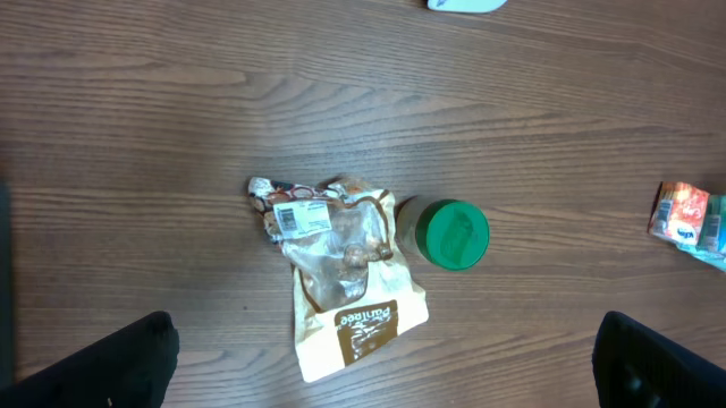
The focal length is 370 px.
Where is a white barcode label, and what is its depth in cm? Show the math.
Location: (302, 215)
Endpoints: (276, 223), (328, 213)
Size in the image = √((328 − 276)² + (223 − 213)²) = 53 px
Actual size ≈ 5.0 cm
Depth = focal length × actual size ÷ size in the image = 370 × 5.0 ÷ 53 = 34.9 cm
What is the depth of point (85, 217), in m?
0.34
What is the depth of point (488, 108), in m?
0.43
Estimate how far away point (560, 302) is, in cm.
48.1
